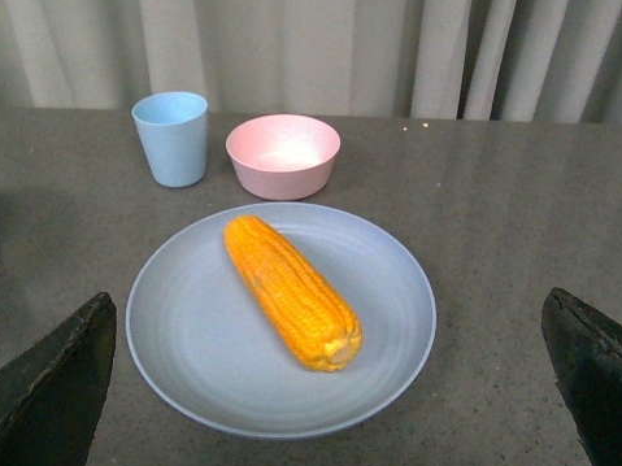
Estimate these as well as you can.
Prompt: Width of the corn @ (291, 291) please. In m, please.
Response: My estimate is 0.05 meters.

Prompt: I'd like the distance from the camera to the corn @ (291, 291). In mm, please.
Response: Depth: 359 millimeters.

